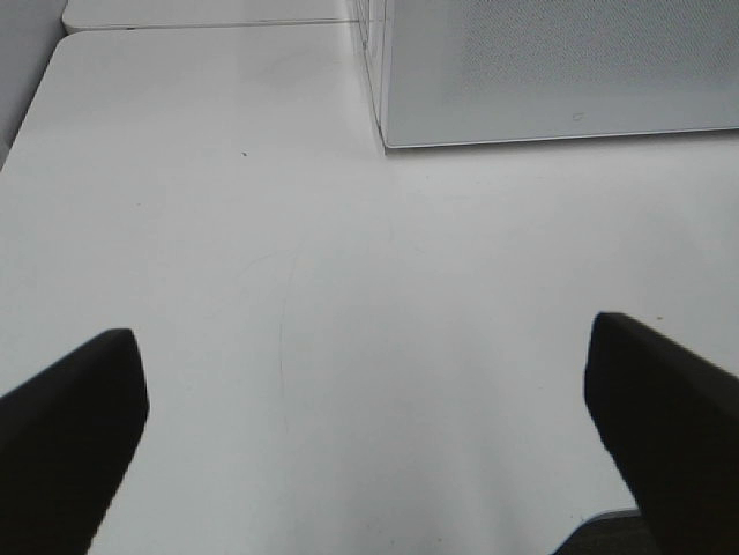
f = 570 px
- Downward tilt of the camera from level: 53 degrees
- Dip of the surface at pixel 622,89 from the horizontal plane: 89 degrees
